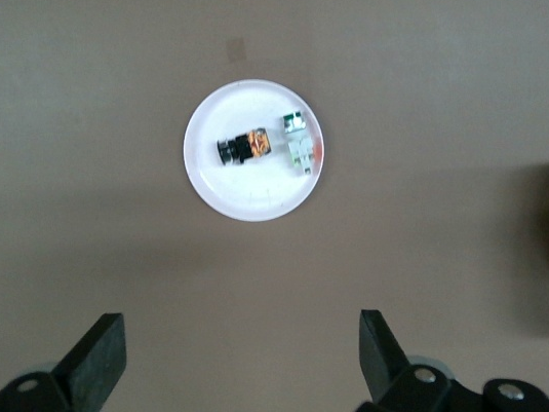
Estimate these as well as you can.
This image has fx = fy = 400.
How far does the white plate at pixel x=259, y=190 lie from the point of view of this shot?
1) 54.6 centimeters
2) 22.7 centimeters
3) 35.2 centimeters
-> 1
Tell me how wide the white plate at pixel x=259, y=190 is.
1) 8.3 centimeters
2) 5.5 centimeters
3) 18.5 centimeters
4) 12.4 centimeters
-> 3
